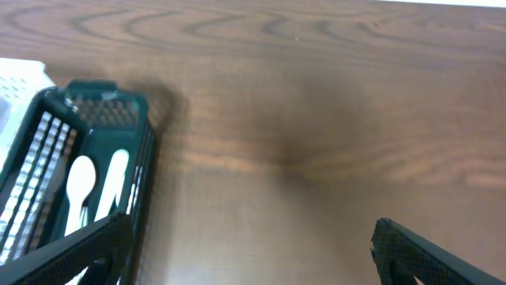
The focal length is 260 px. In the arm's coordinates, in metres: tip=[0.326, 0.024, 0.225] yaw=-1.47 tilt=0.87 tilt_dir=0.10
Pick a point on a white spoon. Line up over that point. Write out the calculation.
White spoon: at (81, 178)
Going straight down, the gripper lands at: (250, 253)
Gap right in the picture ≈ -0.215 m
Gap up in the picture ≈ 0.083 m
Picture right, in the arm's axes = (cos(yaw), sin(yaw)) = (cos(-1.47), sin(-1.47)) = (0.101, -0.995)
Picture up, in the arm's axes = (-sin(yaw), cos(yaw)) = (0.995, 0.101)
Move = gap right × picture right + gap up × picture up = -0.215 × (0.101, -0.995) + 0.083 × (0.995, 0.101) = (0.061, 0.222) m
Goal = tip + move = (0.326, 0.024) + (0.061, 0.222) = (0.387, 0.246) m
Length of the move = √(0.061² + 0.222²) = 0.230 m
Lined up to begin with (within 0.02 m)? 0.230 ≥ 0.02, so no
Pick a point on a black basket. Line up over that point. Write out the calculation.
Black basket: at (84, 119)
Going straight down, the gripper lands at: (250, 253)
Gap right in the picture ≈ -0.219 m
Gap up in the picture ≈ 0.157 m
Picture right, in the arm's axes = (cos(yaw), sin(yaw)) = (cos(-1.47), sin(-1.47)) = (0.101, -0.995)
Picture up, in the arm's axes = (-sin(yaw), cos(yaw)) = (0.995, 0.101)
Move = gap right × picture right + gap up × picture up = -0.219 × (0.101, -0.995) + 0.157 × (0.995, 0.101) = (0.134, 0.234) m
Goal = tip + move = (0.326, 0.024) + (0.134, 0.234) = (0.460, 0.258) m
Length of the move = √(0.134² + 0.234²) = 0.270 m
Lined up to begin with (within 0.02 m)? 0.270 ≥ 0.02, so no
